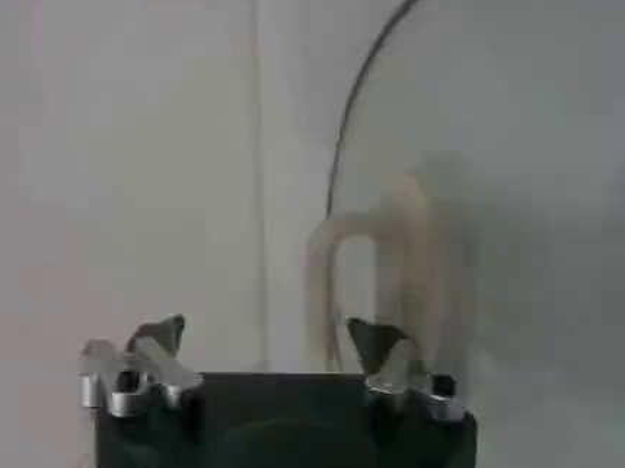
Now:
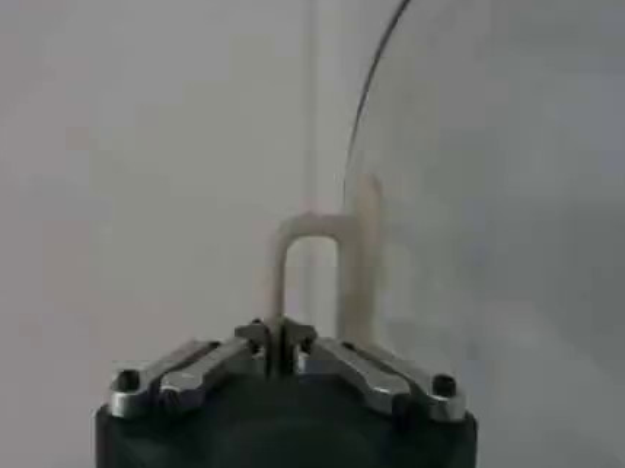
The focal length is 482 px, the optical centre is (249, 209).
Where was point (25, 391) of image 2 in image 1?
out of view
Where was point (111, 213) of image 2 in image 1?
[48, 242]
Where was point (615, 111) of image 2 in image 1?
[532, 133]
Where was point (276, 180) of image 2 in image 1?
[220, 200]
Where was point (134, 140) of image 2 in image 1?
[71, 165]
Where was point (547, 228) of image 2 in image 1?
[477, 248]
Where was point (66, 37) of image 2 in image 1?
out of view
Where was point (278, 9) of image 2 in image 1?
[215, 28]
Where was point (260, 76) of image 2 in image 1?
[199, 96]
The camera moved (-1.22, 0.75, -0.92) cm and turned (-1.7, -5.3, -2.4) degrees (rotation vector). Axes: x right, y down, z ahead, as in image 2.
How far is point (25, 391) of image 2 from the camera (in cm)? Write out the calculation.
In image 1: out of view, so can't triangulate
Estimated depth ≈ 57.2 cm
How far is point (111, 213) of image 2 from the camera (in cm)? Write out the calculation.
In image 1: (48, 242)
Lens distortion: small
Corrected for the turn = (48, 242) rotated by (1.7, 5.3, 2.4) degrees = (98, 220)
Disparity in x = 98 − 111 = -13 px
Pixels from centre = 98 − 249 = -151 px
Depth = (focal length × move right − pixels from centre × move ahead) ÷ disparity = (482 × (-1.22) − (-151) × (-0.92)) ÷ (-13) = (-588.04 − 138.92) ÷ (-13) = -726.96 ÷ (-13) = 55.9 cm
